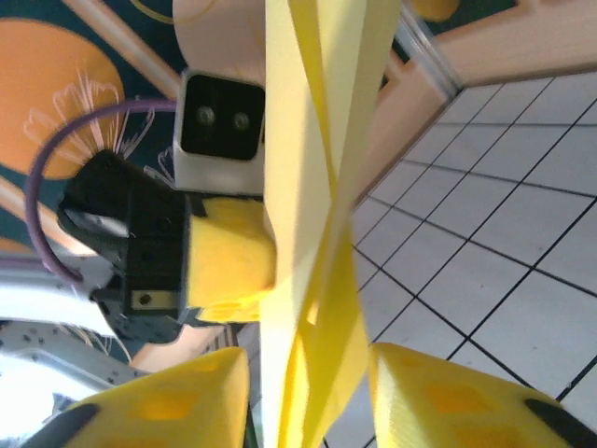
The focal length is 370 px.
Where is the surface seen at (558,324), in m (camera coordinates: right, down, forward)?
(0.234, 0.087, 0.328)

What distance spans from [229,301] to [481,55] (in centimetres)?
74.1

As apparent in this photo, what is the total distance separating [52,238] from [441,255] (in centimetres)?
59.9

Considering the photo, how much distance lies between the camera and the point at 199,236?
131 millimetres

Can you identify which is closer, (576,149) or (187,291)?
(187,291)

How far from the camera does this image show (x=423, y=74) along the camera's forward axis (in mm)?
799

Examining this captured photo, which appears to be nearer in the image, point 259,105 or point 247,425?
point 259,105

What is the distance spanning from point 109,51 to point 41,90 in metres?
0.128

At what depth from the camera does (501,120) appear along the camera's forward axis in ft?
1.933

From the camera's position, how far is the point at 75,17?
1.947 ft

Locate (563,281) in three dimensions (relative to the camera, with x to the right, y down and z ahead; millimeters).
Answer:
(256, 51, 352)

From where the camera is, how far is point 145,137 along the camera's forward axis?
66.9 centimetres

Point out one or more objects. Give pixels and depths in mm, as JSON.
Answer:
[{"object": "folded layers", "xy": [317, 187], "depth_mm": 95}]

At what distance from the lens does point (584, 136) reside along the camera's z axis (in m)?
0.446

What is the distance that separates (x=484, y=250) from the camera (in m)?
0.443

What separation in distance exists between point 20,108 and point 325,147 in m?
0.671

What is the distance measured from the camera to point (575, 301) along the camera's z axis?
0.332m

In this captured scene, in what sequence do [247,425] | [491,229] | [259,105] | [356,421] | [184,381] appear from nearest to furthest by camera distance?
[184,381] → [259,105] → [356,421] → [491,229] → [247,425]
